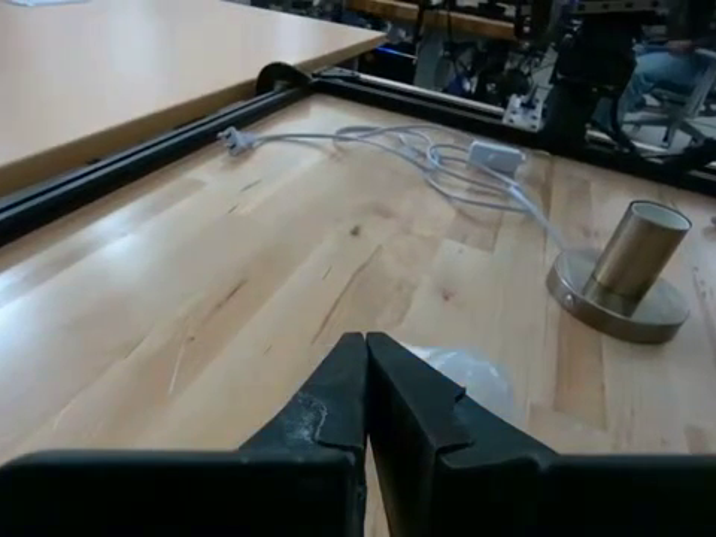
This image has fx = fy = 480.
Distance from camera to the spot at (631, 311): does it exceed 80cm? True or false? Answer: False
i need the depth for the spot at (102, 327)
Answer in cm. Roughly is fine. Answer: 28
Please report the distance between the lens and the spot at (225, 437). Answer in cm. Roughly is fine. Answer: 23
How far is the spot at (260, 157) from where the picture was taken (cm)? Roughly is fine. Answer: 52
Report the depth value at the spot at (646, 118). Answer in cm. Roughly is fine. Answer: 308
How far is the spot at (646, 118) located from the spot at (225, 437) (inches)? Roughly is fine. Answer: 139
